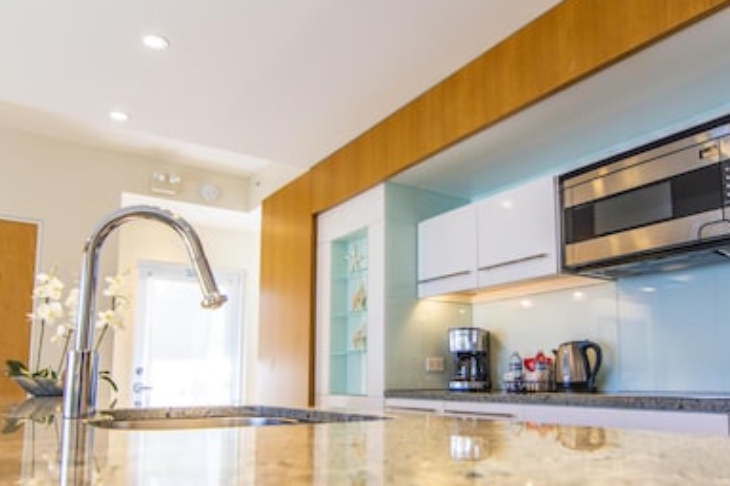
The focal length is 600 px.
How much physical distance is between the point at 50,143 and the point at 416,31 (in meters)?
2.97

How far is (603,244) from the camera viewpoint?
2.11 meters

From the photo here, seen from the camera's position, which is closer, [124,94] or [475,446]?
[475,446]

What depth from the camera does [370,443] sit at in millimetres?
568

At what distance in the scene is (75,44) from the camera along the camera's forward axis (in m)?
2.57

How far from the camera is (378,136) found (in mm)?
3069

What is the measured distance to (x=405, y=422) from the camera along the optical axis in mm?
855

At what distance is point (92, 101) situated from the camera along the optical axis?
307 cm

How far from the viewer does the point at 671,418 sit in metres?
1.57

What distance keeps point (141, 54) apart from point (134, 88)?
1.10 feet

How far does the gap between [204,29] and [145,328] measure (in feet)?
11.2

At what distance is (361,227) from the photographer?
320 cm

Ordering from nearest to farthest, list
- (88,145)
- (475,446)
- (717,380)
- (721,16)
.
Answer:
(475,446) → (721,16) → (717,380) → (88,145)

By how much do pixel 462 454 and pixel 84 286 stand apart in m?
0.80

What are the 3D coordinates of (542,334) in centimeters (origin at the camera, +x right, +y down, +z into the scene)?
(83, 43, 271)

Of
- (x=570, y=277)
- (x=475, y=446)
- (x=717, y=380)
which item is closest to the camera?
(x=475, y=446)

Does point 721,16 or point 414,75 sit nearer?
point 721,16

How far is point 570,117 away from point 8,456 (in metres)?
2.19

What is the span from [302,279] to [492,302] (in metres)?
1.20

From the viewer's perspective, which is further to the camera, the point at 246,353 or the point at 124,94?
the point at 246,353

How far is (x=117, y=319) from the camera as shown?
174 cm

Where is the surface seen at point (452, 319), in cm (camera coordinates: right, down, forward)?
(47, 41, 310)

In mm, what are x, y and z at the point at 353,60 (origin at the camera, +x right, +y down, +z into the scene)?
(-36, -734, 2550)
